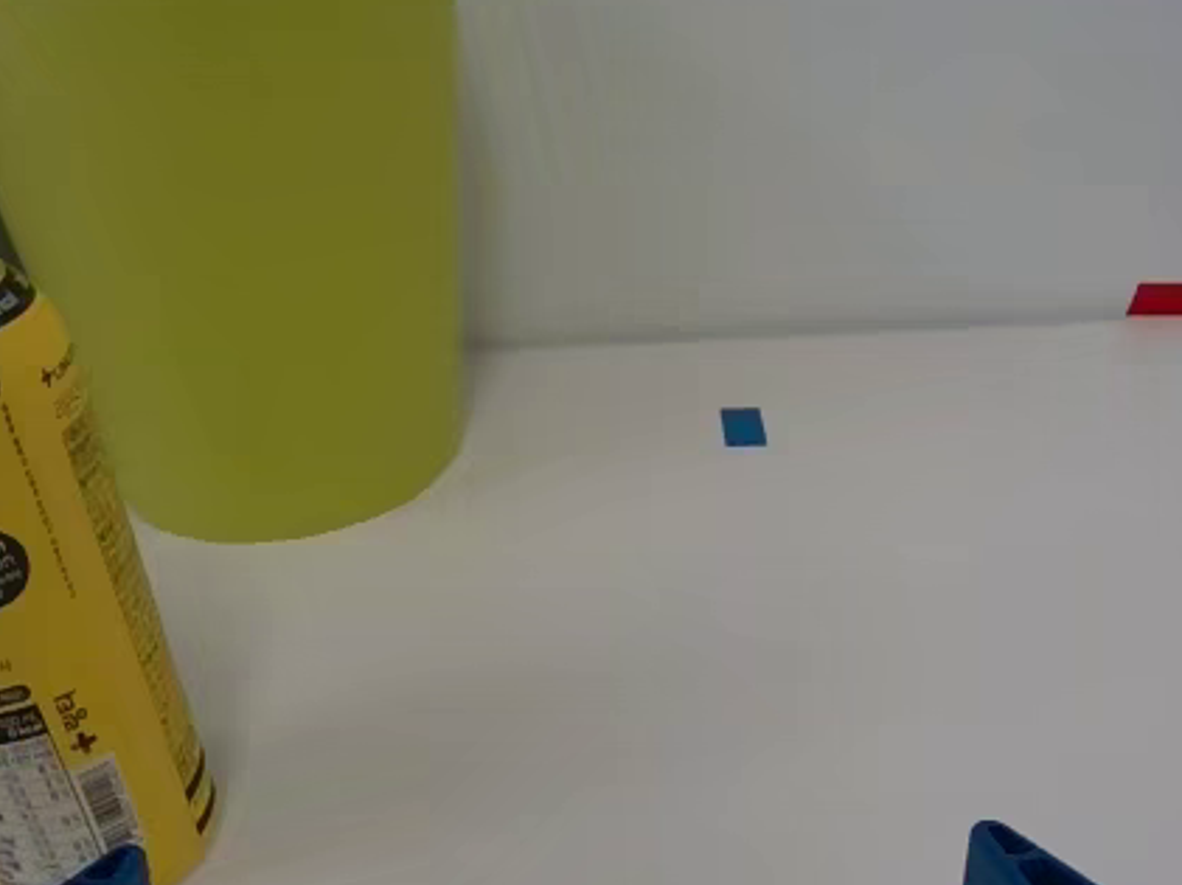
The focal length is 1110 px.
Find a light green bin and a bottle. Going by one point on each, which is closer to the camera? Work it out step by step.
Light green bin: pixel (242, 172), depth ≈ 36.0 cm
Bottle: pixel (29, 636), depth ≈ 24.4 cm
Depths: 24.4 < 36.0
Closer: bottle
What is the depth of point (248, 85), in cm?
34.4
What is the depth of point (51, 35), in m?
0.326
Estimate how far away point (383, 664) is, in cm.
38.2
